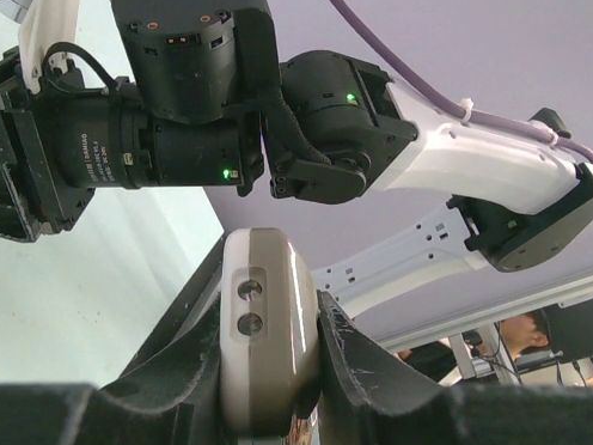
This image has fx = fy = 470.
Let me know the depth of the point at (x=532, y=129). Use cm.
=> 35.8cm.
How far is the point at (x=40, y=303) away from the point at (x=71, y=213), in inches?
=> 4.7in.
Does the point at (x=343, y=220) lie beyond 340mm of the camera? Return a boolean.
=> True
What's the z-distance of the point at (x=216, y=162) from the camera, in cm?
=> 25.7cm.
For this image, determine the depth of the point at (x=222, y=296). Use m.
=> 0.103m.
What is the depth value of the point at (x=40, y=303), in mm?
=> 352mm.
